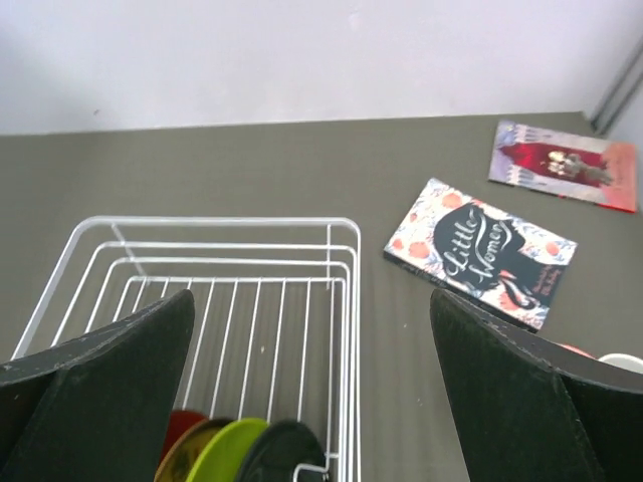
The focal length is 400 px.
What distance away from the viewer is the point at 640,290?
18.57 inches

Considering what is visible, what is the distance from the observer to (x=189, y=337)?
144 millimetres

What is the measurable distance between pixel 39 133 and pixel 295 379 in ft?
2.130

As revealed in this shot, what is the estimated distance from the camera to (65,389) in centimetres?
7.3

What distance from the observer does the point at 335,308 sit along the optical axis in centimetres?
47.8

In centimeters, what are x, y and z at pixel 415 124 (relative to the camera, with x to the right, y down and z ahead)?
(15.8, -20.3, 66.1)

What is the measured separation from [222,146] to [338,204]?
0.231m

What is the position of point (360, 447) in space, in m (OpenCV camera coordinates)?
(0.038, 0.201, 0.388)

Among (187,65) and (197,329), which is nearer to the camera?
(197,329)

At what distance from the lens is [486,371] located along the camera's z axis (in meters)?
0.100

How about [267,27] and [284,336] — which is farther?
[267,27]

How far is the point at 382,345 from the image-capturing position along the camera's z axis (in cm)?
45.0

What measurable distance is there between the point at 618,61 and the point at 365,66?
15.07 inches

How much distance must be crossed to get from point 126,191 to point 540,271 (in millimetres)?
592

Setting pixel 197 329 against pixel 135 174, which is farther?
pixel 135 174

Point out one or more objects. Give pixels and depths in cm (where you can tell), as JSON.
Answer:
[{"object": "red booklet", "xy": [563, 164], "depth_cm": 58.5}, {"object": "white wire dish rack", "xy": [211, 223]}]

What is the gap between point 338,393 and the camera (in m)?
0.422

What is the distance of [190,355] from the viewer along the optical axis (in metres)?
0.452
